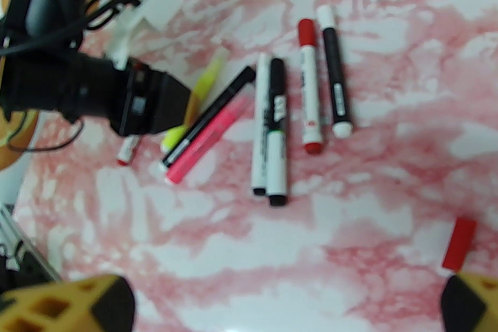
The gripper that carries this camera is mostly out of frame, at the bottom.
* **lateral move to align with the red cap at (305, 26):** 0.6in right
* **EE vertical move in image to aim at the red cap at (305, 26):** Up
